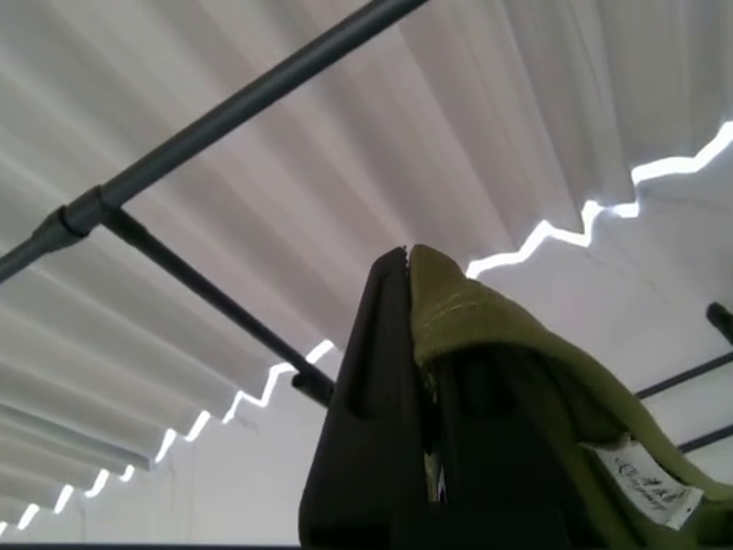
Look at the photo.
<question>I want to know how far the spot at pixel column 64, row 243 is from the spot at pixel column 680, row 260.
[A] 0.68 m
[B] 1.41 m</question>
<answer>[B] 1.41 m</answer>
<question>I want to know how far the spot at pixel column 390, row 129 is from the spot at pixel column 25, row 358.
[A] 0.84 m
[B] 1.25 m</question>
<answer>[B] 1.25 m</answer>
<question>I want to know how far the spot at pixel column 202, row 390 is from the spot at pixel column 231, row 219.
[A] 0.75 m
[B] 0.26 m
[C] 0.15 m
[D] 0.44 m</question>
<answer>[A] 0.75 m</answer>
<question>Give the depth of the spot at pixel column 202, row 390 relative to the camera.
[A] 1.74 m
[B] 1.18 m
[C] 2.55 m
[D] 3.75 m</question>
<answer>[A] 1.74 m</answer>
